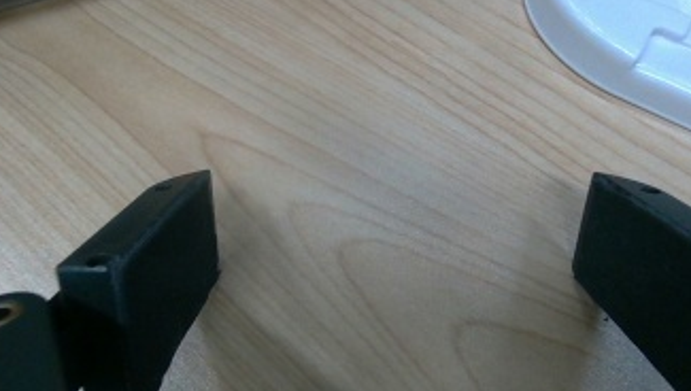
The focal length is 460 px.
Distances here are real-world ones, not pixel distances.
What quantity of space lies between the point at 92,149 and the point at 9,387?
0.271 ft

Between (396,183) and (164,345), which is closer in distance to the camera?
(164,345)

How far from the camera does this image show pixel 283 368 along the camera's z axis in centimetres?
9.3

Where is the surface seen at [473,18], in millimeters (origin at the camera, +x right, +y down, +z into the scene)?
(38, -53, 134)

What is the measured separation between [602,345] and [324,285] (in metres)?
0.058

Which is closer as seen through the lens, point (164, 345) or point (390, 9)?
point (164, 345)

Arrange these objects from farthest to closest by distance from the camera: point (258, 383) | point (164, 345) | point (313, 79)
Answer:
1. point (313, 79)
2. point (258, 383)
3. point (164, 345)

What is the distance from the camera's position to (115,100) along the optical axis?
123mm

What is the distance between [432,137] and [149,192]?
0.068 m

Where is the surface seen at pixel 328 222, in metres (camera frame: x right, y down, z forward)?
(-0.004, 0.006, 0.107)

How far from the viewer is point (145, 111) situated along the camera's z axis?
122 mm

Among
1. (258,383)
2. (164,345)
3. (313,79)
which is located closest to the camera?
(164,345)

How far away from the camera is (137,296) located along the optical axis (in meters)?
0.062

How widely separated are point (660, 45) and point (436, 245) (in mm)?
77

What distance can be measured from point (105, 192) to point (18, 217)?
0.067ft

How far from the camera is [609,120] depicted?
11.8cm

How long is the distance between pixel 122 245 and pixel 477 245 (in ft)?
0.238

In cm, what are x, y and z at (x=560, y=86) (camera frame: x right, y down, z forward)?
(5.8, -3.0, 12.3)

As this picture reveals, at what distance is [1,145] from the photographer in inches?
4.64

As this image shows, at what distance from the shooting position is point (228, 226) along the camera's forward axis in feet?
0.352

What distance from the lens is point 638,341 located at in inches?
2.94

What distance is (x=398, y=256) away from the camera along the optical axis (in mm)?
103
